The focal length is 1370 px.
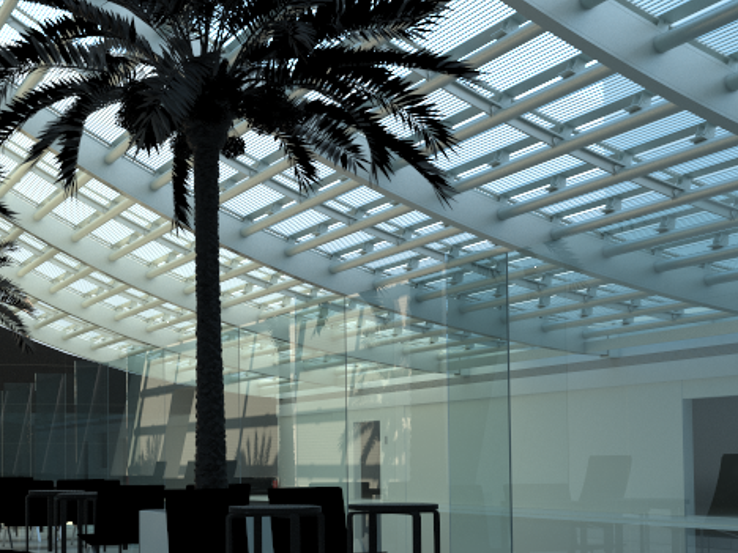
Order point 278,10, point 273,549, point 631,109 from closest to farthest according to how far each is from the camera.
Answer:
point 273,549 < point 278,10 < point 631,109

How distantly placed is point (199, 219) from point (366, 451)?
273cm

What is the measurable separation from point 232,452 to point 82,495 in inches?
69.4

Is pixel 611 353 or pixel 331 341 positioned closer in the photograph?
pixel 611 353

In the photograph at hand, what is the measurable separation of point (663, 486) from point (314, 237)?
54.4 feet

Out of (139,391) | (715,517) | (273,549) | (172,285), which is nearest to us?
(715,517)

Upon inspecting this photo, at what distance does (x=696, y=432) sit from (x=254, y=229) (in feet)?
56.6

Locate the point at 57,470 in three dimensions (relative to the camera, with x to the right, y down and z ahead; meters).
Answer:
(-5.28, 3.29, 22.81)

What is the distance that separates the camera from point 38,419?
22777 millimetres

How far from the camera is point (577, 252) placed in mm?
9624

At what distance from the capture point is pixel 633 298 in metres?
9.04

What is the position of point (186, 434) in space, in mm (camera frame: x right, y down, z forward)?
(-2281, 1978, 17031)

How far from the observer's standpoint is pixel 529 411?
33.0ft

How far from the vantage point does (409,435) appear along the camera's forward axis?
38.4 ft

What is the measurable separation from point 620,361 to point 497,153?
1069 cm

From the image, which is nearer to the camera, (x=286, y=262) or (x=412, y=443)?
(x=412, y=443)

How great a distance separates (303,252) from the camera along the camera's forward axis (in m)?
26.2

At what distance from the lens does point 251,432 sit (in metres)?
15.0

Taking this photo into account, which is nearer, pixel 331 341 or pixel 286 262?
pixel 331 341

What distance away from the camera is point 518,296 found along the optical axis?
1027 centimetres

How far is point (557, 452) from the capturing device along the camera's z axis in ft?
31.8

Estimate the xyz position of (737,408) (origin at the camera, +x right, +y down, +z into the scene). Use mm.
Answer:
(2095, 773, 8112)

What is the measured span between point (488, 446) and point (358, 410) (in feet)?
8.55
